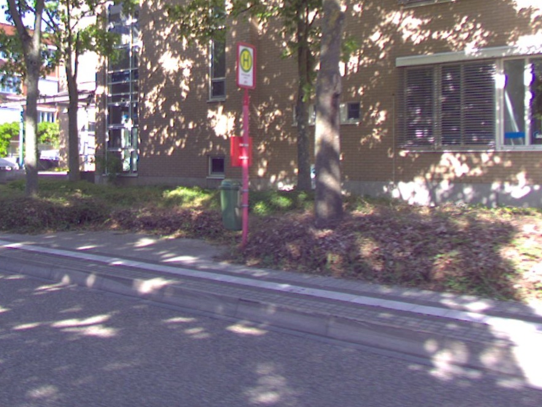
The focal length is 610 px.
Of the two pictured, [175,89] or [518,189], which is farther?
[175,89]

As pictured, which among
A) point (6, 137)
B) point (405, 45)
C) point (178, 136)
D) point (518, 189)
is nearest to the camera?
point (518, 189)

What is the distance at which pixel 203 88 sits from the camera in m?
21.1

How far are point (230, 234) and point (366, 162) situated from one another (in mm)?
9332

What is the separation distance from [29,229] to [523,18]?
13.2 metres

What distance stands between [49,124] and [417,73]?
5057cm

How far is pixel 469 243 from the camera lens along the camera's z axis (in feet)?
24.9

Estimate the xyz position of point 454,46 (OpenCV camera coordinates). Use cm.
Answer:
(483, -415, 1759)

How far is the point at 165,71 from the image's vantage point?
2192 centimetres

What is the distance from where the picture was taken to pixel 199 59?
69.3 feet

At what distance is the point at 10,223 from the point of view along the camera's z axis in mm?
11287

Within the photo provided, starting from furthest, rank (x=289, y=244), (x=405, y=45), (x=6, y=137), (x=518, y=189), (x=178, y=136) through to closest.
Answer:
(x=6, y=137)
(x=178, y=136)
(x=405, y=45)
(x=518, y=189)
(x=289, y=244)

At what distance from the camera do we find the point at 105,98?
2367 centimetres

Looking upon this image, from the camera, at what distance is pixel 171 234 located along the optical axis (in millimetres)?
10588

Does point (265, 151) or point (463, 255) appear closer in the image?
point (463, 255)

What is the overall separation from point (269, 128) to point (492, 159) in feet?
21.6

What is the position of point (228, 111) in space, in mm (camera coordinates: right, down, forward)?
(-1448, -2997, 20640)

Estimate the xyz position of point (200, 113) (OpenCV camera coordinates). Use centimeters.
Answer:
(-248, -302, 2122)

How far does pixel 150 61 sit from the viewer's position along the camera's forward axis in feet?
72.9

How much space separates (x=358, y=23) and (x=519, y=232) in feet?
41.3

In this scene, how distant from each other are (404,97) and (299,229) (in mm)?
10916

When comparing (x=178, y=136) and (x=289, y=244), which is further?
(x=178, y=136)

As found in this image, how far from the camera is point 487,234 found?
24.9 feet
